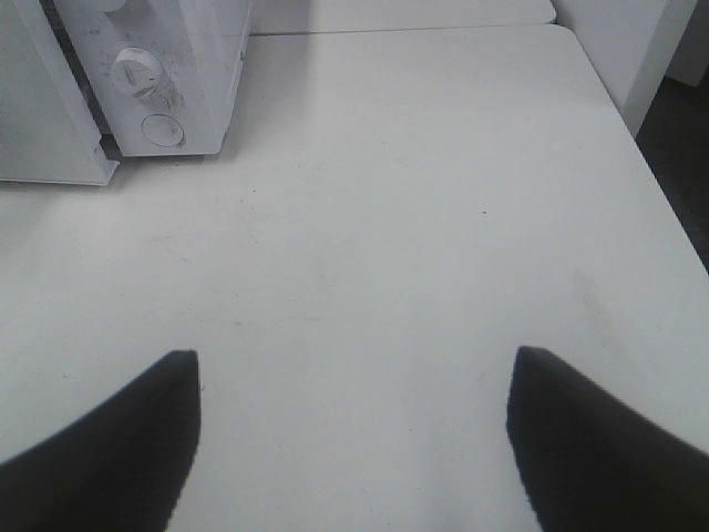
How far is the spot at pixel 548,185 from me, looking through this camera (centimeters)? 50.4 centimeters
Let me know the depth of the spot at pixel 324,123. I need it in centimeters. 57.5 centimeters
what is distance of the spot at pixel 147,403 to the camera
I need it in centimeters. 9.2 centimeters
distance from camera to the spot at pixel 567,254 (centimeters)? 45.0 centimeters
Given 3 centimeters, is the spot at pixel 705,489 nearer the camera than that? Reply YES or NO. NO
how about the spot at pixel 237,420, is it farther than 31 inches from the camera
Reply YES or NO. NO
